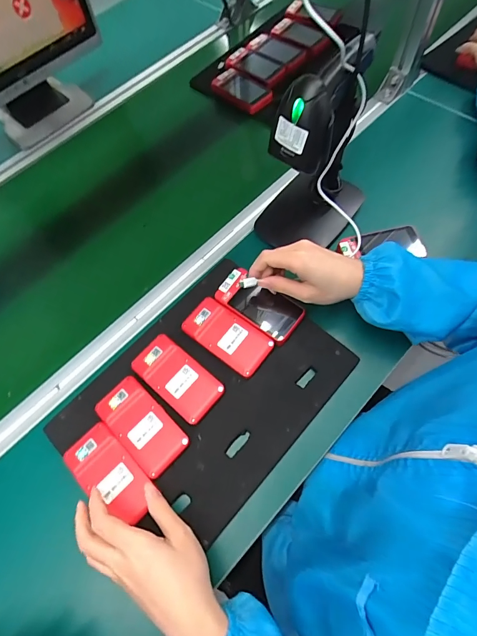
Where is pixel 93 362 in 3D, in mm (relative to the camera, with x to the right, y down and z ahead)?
(-209, 64, 498)

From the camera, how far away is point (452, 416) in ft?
0.951

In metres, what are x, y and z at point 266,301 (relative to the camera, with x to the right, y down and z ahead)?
(0.042, -0.024, 0.507)

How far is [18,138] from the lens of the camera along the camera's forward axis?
70.0cm

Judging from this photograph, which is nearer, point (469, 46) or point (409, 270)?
point (409, 270)

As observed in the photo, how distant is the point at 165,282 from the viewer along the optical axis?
543 mm

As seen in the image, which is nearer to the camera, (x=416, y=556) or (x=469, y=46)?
(x=416, y=556)

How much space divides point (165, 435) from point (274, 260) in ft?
0.833

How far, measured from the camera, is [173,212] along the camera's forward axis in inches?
37.32

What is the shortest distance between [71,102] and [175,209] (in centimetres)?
32.0

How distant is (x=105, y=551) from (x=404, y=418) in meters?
0.329

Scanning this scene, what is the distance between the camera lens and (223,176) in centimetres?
87.5

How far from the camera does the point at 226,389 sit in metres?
0.451

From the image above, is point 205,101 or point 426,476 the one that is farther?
point 205,101

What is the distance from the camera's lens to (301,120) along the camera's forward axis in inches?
14.16

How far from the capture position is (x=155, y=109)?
2.332ft

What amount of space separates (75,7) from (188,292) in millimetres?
601

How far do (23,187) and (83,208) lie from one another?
15.3cm

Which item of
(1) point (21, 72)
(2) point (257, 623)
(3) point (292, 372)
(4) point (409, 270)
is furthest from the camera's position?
(1) point (21, 72)

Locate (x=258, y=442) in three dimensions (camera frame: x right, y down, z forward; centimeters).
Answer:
(2.5, 15.5, 43.4)

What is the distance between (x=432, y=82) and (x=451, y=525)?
797 mm

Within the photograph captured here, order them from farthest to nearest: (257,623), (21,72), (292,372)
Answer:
(21,72)
(292,372)
(257,623)

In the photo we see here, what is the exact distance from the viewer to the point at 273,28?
785 millimetres
